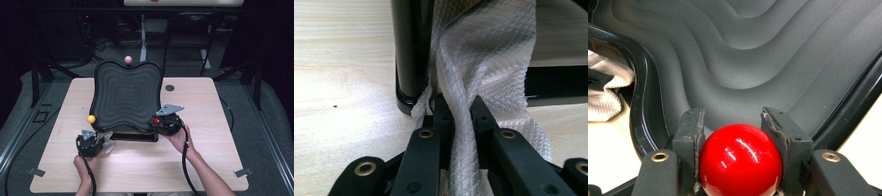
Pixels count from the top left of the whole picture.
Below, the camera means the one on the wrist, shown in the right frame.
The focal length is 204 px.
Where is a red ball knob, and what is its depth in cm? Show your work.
Position in the image: (741, 166)
Opposite edges: (698, 168), (782, 168)
Apparent size = 782 − 698 = 84 px
Actual size ≈ 3.1 cm
Distance = focal length × actual size ÷ apparent size = 204 × 3.1 ÷ 84 = 7.5 cm
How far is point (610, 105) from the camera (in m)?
0.262
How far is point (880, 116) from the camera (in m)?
0.278
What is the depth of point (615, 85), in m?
0.264
